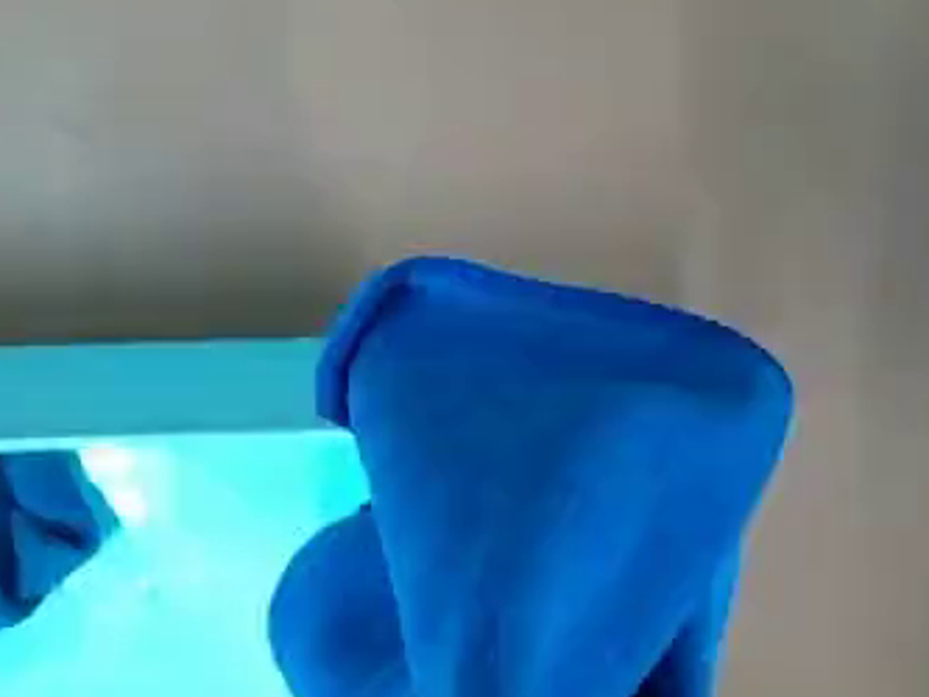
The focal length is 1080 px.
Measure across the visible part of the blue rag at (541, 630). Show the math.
Real size ≈ 7.9 cm
Edges: (282, 579), (712, 665)
Size in pixels = √((712 - 282)² + (665 - 579)²) = 439 px
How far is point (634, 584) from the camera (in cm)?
16.1
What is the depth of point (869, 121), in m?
0.365
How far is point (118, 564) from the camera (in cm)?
45.0
